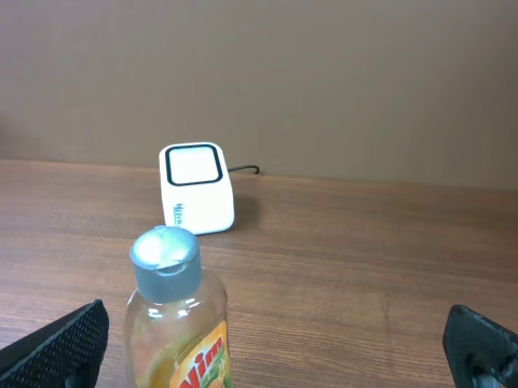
**Question:** Which direction, right or left, takes the gripper closer to the yellow bottle?
(A) left
(B) right
**Answer:** (A)

**Question:** To line the gripper up with the white scanner along the image's horizontal axis, should it move left or right?
(A) left
(B) right
**Answer:** (A)

**Question:** To place the yellow bottle at the white scanner, would a person move it down or up in the picture?
(A) down
(B) up
**Answer:** (B)

**Question:** Tell me whether the yellow bottle has to head closer to the camera or farther from the camera to reach the white scanner.
(A) farther
(B) closer
**Answer:** (A)

